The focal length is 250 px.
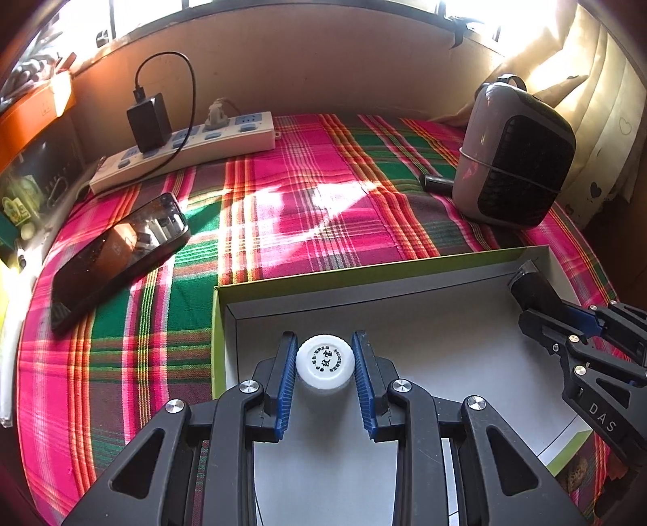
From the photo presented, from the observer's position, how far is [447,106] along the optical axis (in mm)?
349

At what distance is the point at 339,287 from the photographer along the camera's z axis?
0.128 m

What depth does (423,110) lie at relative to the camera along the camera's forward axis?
1.180 feet

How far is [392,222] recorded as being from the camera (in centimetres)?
19.0

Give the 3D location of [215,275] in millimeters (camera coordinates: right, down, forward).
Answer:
(-71, 0, 154)

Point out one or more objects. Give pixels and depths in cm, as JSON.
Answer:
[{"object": "plaid cloth", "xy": [283, 211], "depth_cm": 19.0}, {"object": "small white bottle", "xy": [324, 361], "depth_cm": 10.6}, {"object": "white shallow box", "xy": [425, 283], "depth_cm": 14.3}]

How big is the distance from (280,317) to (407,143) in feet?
0.924

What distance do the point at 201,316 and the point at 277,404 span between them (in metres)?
0.090

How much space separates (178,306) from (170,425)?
0.101 meters

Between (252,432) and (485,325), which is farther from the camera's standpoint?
(485,325)

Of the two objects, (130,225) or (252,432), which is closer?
(252,432)

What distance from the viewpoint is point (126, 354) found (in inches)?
4.63

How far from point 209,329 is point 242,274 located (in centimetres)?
4.2

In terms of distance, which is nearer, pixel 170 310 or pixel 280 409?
pixel 280 409

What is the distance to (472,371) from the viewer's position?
0.401 ft

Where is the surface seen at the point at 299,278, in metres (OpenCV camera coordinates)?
(-0.011, 0.001, 0.117)

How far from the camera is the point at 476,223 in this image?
7.63 inches

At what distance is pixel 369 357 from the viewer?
9.6cm
